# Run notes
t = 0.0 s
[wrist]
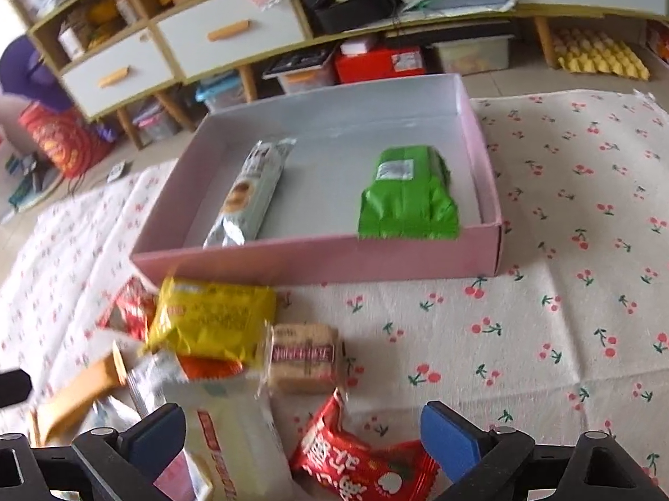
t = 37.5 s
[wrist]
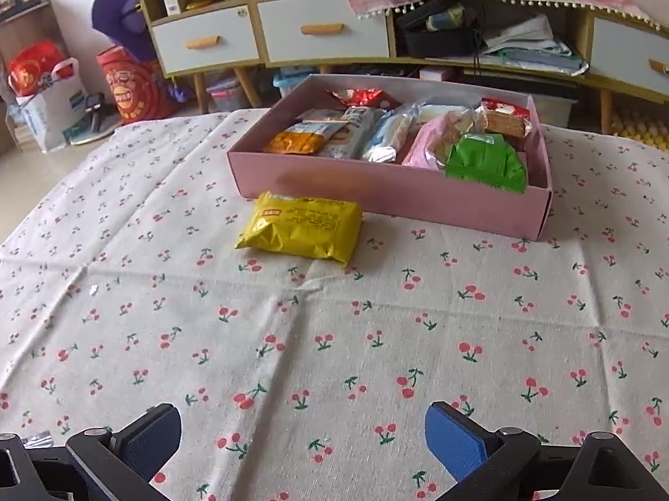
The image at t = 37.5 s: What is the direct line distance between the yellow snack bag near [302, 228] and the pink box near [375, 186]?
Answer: 6.6 cm
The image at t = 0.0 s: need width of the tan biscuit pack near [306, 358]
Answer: 4.1 cm
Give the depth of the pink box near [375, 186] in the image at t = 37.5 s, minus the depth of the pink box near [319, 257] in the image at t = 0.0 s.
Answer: 4.2 cm
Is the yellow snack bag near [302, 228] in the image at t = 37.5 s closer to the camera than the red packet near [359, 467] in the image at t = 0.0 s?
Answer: nope
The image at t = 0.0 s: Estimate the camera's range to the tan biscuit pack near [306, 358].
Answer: 22.9 cm
